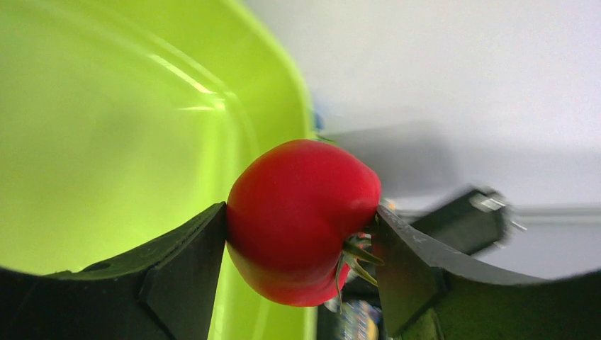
**Pick the farther one: the spot at pixel (322,277) or the spot at pixel (564,59).**
The spot at pixel (564,59).

**How far apart are the red toy tomato at (301,216) and the spot at pixel (332,229) in real space, point to point?**
About 1.3 centimetres.

**Who's closer to the camera, the red toy tomato at (301,216) or the spot at pixel (393,118)?**
The red toy tomato at (301,216).

**Work out which of the spot at pixel (242,233) and the spot at pixel (452,50) is closer to the camera.**
The spot at pixel (242,233).

**Compared with the spot at pixel (574,98), is the spot at pixel (332,229) closer to the camera?**
Yes.

